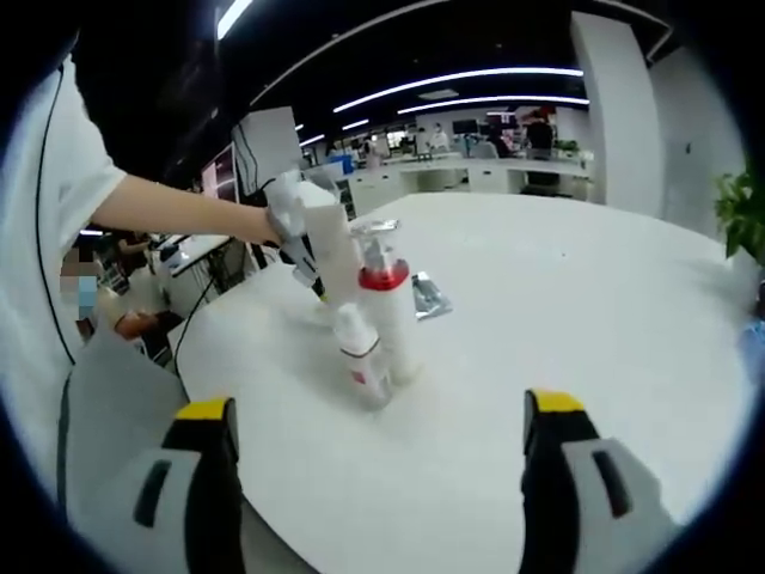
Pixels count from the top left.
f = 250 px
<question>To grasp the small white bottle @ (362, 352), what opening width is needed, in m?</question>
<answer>Approx. 0.032 m</answer>
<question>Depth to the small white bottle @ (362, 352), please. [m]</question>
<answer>Approx. 0.195 m</answer>
